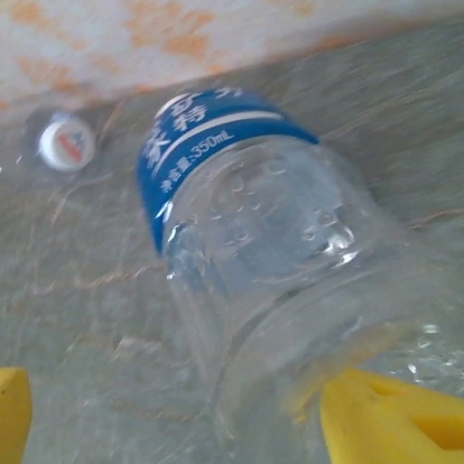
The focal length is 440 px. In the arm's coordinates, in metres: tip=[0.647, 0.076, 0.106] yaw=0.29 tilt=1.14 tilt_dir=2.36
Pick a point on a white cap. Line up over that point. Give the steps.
White cap: pixel (68, 141)
Where the gripper would land: (349, 406)
Offset right in the picture ≈ -0.136 m
Offset up in the picture ≈ 0.161 m
Picture right, in the arm's axes = (cos(yaw), sin(yaw)) = (cos(0.29), sin(0.29)) = (0.958, 0.286)
Picture up, in the arm's axes = (-sin(yaw), cos(yaw)) = (-0.286, 0.958)
Move = offset right × picture right + offset up × picture up = -0.136 × (0.958, 0.286) + 0.161 × (-0.286, 0.958) = (-0.176, 0.115) m
Target = tip + move = (0.647, 0.076) + (-0.176, 0.115) = (0.471, 0.191) m
Distance to move = √((-0.176)² + 0.115²) = 0.210 m
Lined up to begin with (within 0.02 m)? 0.210 ≥ 0.02, so no
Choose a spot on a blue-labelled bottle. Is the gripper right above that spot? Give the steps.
Blue-labelled bottle: pixel (299, 285)
Where the gripper would land: (349, 406)
Offset right in the picture ≈ 0.014 m (measured in the arm's xy plane; from this camera angle, the point appears left of the landing spot)
Offset up in the picture ≈ 0.027 m
Picture right, in the arm's axes = (cos(yaw), sin(yaw)) = (cos(0.29), sin(0.29)) = (0.958, 0.286)
Picture up, in the arm's axes = (-sin(yaw), cos(yaw)) = (-0.286, 0.958)
Move = offset right × picture right + offset up × picture up = 0.014 × (0.958, 0.286) + 0.027 × (-0.286, 0.958) = (0.006, 0.030) m
Target = tip + move = (0.647, 0.076) + (0.006, 0.030) = (0.653, 0.106) m
Distance to move = √(0.006² + 0.030²) = 0.031 m
Lined up (within 0.02 m)? 0.031 ≥ 0.02, so no
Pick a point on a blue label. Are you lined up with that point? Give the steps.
Blue label: pixel (195, 126)
Where the gripper would land: (349, 406)
Offset right in the picture ≈ -0.007 m
Offset up in the picture ≈ 0.085 m
Picture right, in the arm's axes = (cos(yaw), sin(yaw)) = (cos(0.29), sin(0.29)) = (0.958, 0.286)
Picture up, in the arm's axes = (-sin(yaw), cos(yaw)) = (-0.286, 0.958)
Move = offset right × picture right + offset up × picture up = -0.007 × (0.958, 0.286) + 0.085 × (-0.286, 0.958) = (-0.031, 0.079) m
Target = tip + move = (0.647, 0.076) + (-0.031, 0.079) = (0.616, 0.155) m
Distance to move = √((-0.031)² + 0.079²) = 0.085 m
Lined up (within 0.02 m)? 0.085 ≥ 0.02, so no
